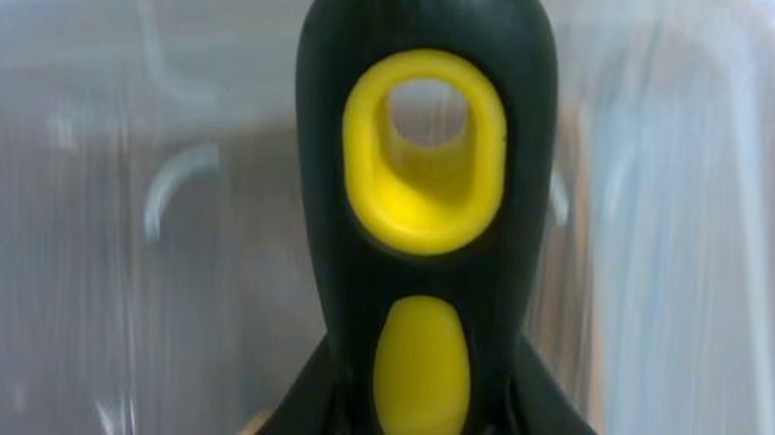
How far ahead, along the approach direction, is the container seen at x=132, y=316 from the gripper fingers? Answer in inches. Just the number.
2.6

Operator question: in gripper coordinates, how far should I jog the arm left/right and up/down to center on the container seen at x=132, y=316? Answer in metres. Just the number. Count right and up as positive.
[-0.108, -0.057]

